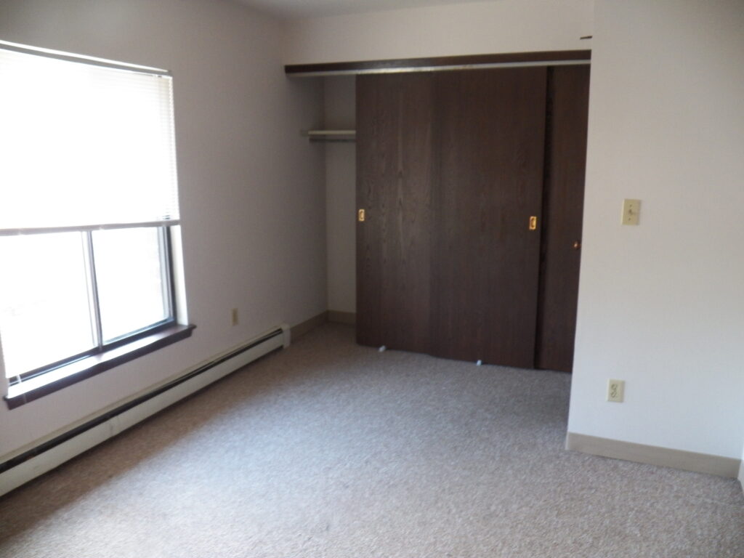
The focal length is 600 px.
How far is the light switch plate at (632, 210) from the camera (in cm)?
269.3
